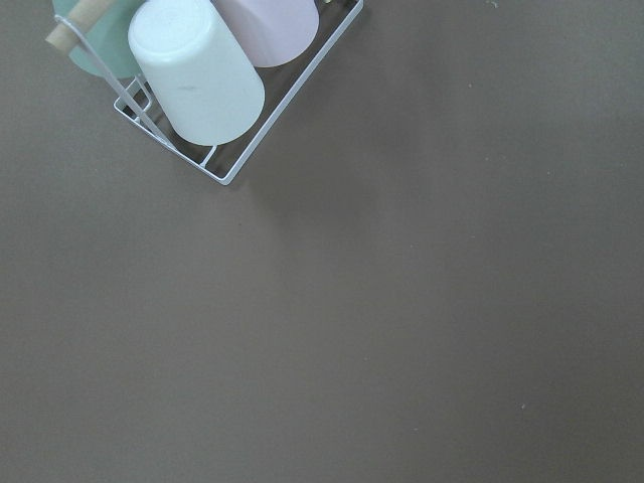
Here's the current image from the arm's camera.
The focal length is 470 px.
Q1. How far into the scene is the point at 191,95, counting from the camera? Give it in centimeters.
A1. Approx. 30.4 cm.

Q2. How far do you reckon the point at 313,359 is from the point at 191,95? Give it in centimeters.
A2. Approx. 22.9 cm.

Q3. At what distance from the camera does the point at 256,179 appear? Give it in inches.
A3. Approx. 16.9 in.

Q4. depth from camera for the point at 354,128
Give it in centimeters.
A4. Approx. 43.6 cm.

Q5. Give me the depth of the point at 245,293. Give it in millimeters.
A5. Approx. 409 mm.

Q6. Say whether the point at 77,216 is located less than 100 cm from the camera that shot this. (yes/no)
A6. Yes.

